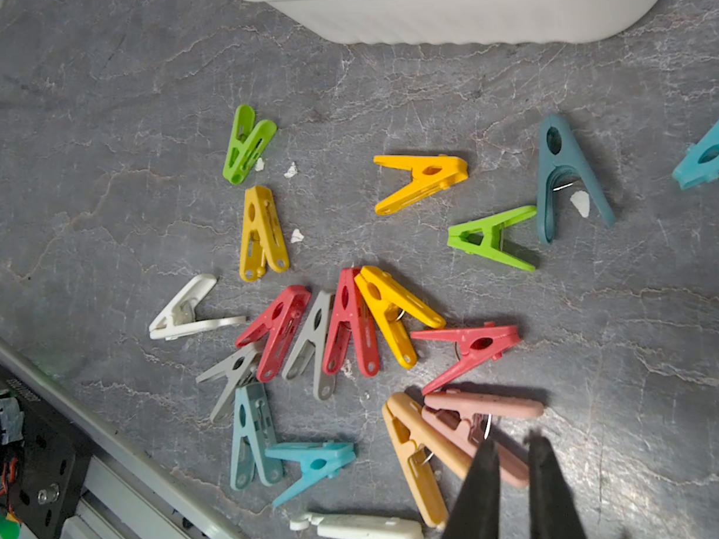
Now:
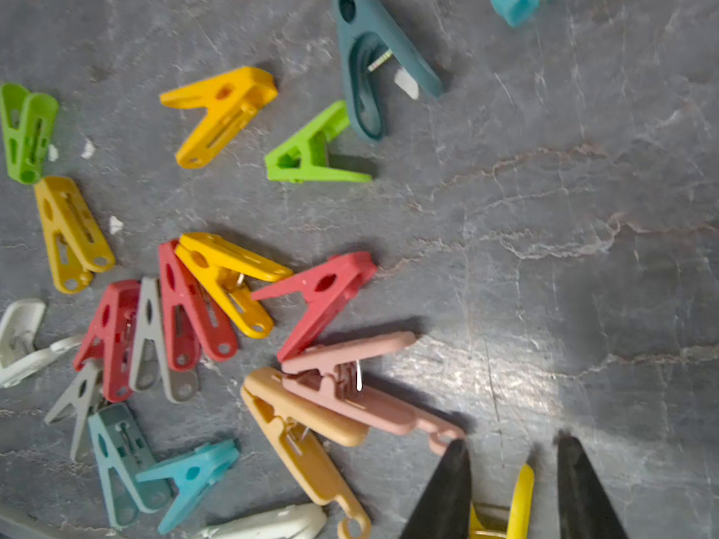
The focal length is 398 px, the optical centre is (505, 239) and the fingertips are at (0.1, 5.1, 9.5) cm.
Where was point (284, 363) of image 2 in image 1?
[427, 397]
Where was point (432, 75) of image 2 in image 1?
[609, 209]
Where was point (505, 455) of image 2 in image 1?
[599, 532]
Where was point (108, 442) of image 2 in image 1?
[248, 414]
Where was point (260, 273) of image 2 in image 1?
[423, 316]
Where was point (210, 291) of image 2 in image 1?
[377, 319]
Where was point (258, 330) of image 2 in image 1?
[406, 361]
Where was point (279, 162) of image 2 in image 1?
[461, 235]
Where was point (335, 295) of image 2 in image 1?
[487, 356]
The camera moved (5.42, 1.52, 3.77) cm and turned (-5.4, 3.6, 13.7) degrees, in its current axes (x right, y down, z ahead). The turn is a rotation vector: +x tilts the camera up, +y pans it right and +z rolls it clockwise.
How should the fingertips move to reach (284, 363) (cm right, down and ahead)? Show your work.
Same point in image 1: (427, 397)
Lens distortion: small
Corrected for the turn = (427, 397) rotated by (5.4, -3.6, -13.7) degrees = (439, 373)
Disparity in x = 439 - 284 = 155 px
Pixels from centre = 439 - 505 = -66 px
Depth = (focal length × move right - pixels from centre × move ahead) / disparity = (398 × 5.42 - (-66) × 3.77) / 155 = (2157.16 - (-248.82)) / 155 = 2405.98 / 155 = 15.5 cm
Right of the camera ≈ -8.6 cm
Down from the camera ≈ 4.6 cm
Offset = (right, down, depth) - fingertips = (-8.6, 4.6, 15.5) - (0.1, 5.1, 9.5) = (-8.7, -0.5, 6.0) cm
If I closed now, would that point be between the fingertips? no
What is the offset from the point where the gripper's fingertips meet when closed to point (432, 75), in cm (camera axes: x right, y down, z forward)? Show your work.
Same point in image 1: (609, 209)
Lens distortion: small
Corrected for the turn = (609, 209) rotated by (5.4, -3.6, -13.7) degrees = (570, 151)
Disparity in x = 570 - 432 = 138 px
Pixels from centre = 570 - 505 = 65 px
Depth = (focal length × move right - pixels from centre × move ahead) / disparity = (398 × 5.42 - 65 × 3.77) / 138 = (2157.16 - 245.05) / 138 = 1912.11 / 138 = 13.9 cm
Right of the camera ≈ -2.6 cm
Down from the camera ≈ -5.3 cm
Offset = (right, down, depth) - fingertips = (-2.6, -5.3, 13.9) - (0.1, 5.1, 9.5) = (-2.7, -10.4, 4.4) cm
If I closed now, would that point be between the fingertips? no
